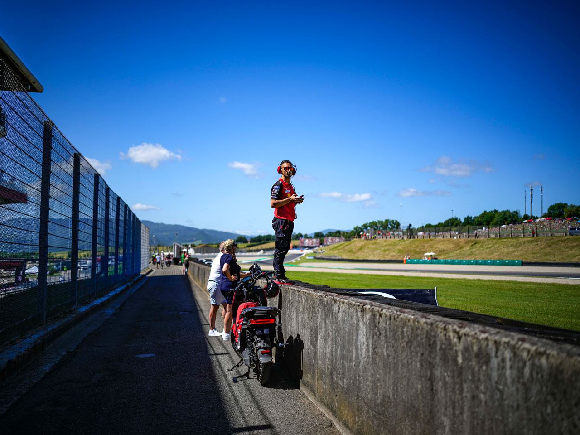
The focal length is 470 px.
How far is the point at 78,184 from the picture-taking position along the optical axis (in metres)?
11.3

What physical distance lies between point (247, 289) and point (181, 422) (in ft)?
8.19

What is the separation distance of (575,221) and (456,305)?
5368cm

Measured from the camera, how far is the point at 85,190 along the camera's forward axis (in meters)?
12.5

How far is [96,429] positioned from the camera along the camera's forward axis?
4.01m

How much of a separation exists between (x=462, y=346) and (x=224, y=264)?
5.63m

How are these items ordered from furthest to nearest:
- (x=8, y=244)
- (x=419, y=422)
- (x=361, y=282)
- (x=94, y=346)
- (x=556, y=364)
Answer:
(x=361, y=282), (x=94, y=346), (x=8, y=244), (x=419, y=422), (x=556, y=364)

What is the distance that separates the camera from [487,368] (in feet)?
7.57

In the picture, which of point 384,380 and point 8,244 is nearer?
point 384,380

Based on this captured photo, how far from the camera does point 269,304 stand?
703 cm

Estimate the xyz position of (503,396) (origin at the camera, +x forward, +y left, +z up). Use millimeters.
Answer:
(2176, -984, -825)

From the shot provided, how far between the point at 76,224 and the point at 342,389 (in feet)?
29.7

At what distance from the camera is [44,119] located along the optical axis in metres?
8.19

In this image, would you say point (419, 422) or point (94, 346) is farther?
point (94, 346)

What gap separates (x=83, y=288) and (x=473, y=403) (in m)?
11.5

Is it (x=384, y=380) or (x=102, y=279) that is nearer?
(x=384, y=380)

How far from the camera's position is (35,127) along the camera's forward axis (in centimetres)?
761

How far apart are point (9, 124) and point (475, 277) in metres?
25.7

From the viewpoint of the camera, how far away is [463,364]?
2486 mm

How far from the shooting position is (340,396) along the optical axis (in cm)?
417

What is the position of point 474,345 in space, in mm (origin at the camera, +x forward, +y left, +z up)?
(2422, -944, -654)

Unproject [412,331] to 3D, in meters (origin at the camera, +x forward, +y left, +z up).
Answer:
(3.02, -0.78, -0.73)

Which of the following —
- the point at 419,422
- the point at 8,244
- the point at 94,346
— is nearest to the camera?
the point at 419,422
